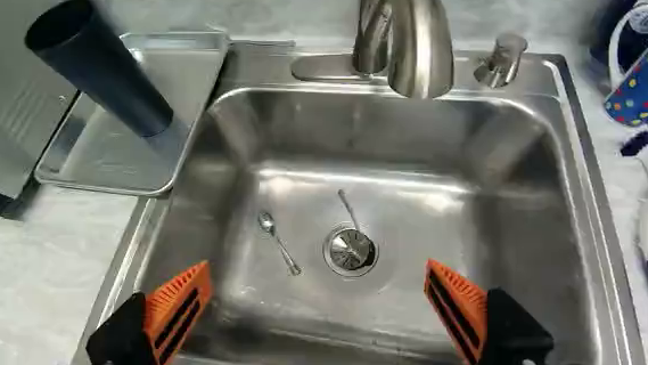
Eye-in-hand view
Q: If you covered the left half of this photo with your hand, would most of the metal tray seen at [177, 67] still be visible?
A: no
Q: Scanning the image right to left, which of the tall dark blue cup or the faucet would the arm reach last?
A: the tall dark blue cup
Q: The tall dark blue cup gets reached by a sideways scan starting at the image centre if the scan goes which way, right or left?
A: left
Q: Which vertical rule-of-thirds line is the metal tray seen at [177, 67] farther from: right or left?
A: right
